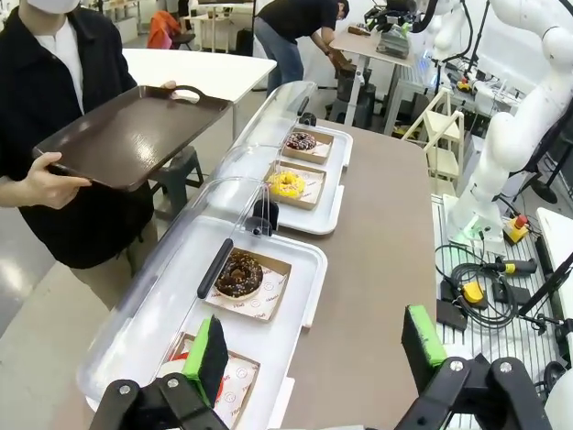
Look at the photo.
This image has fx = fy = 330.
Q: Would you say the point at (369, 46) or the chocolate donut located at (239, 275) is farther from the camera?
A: point at (369, 46)
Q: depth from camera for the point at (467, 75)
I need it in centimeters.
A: 216.8
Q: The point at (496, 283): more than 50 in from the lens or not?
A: No.
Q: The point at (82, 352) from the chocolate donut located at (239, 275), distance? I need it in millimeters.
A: 1204
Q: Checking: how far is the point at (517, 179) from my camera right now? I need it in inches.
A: 76.8
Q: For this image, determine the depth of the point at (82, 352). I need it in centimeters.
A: 124.9
